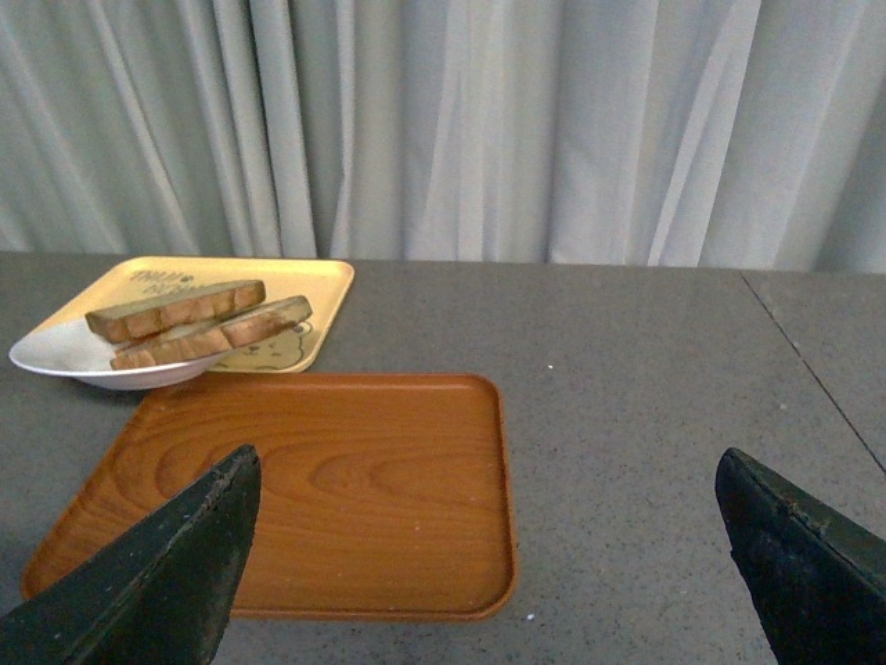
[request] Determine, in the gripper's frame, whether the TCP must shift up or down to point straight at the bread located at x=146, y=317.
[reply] Shift down.
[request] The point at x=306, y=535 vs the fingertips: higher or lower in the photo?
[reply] In the photo, the point at x=306, y=535 appears lower than the fingertips.
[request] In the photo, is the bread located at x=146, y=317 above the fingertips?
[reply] Yes.
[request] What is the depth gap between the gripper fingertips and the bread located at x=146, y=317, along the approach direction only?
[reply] 314mm along the approach axis.
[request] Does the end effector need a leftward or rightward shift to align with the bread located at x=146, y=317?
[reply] The bread located at x=146, y=317? left.
